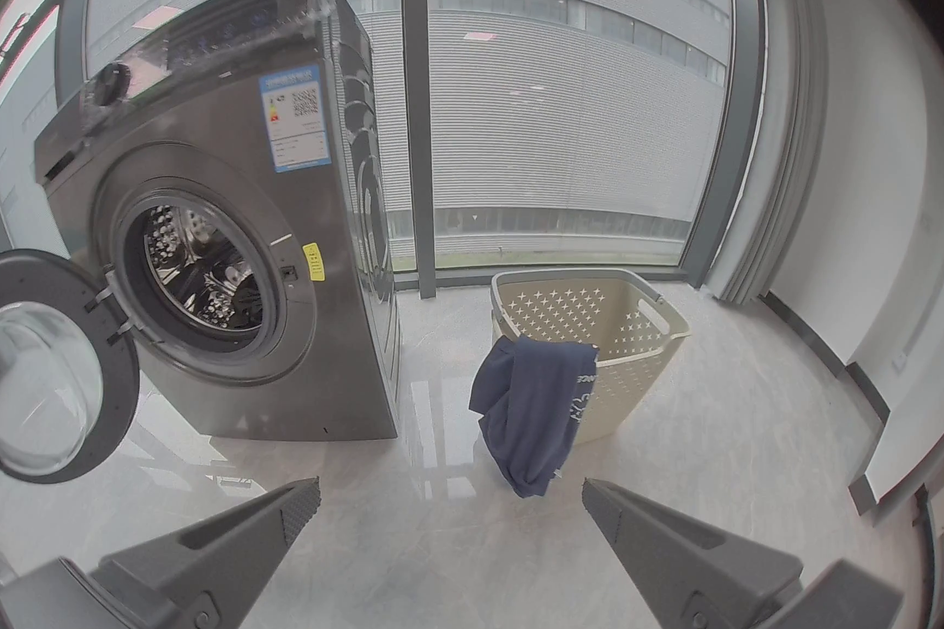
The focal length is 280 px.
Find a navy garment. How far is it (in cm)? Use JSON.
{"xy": [532, 388], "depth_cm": 40.9}
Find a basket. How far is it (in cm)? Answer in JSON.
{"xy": [608, 309], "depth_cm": 66.0}
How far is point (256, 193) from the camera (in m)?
0.281
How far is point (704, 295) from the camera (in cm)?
120.6
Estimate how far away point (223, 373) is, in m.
0.482
